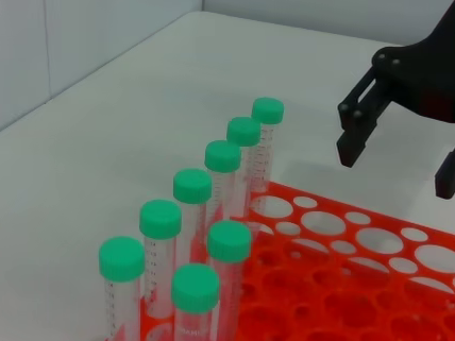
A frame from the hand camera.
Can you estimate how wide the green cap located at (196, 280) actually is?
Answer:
1.9 centimeters
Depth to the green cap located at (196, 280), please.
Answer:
27.1 centimeters
